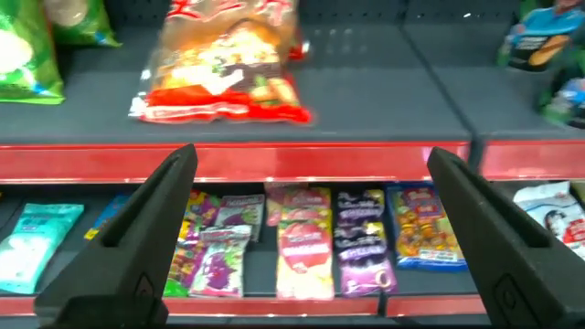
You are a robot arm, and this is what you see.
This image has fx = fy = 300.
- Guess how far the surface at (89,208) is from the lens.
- 29.6 inches
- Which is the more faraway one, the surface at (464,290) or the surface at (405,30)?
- the surface at (464,290)
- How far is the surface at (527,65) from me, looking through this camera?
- 14.9 inches
